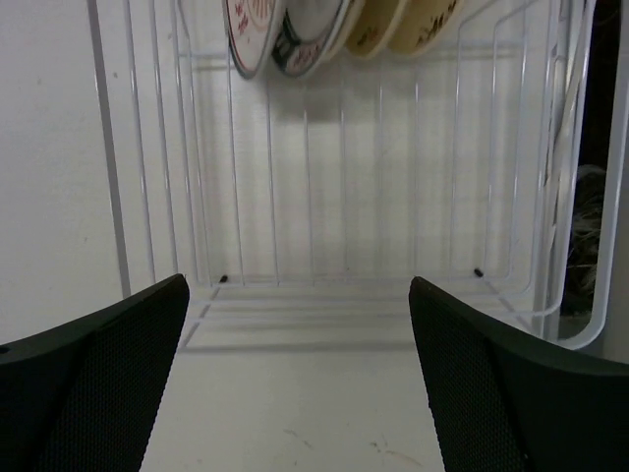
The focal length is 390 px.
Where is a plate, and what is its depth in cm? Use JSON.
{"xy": [254, 48], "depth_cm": 24.2}
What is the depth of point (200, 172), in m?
0.348
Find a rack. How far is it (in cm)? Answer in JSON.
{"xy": [300, 199], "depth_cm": 35.0}
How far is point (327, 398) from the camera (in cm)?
38.5
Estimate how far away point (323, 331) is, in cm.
37.2
